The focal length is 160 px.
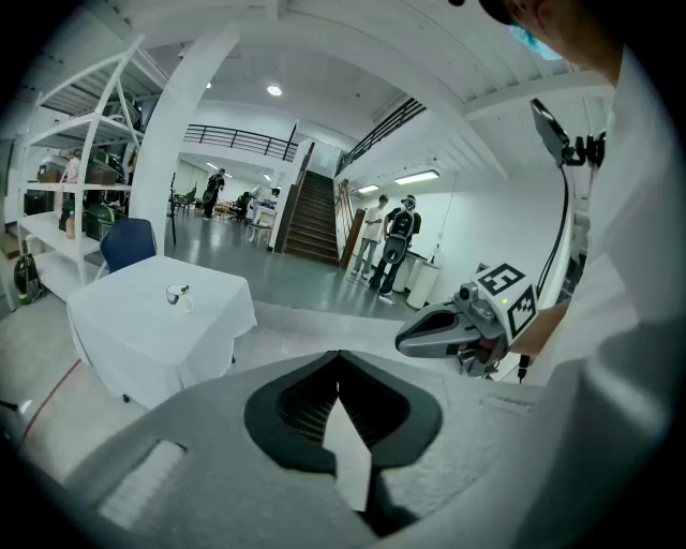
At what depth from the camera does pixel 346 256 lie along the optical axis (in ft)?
15.228
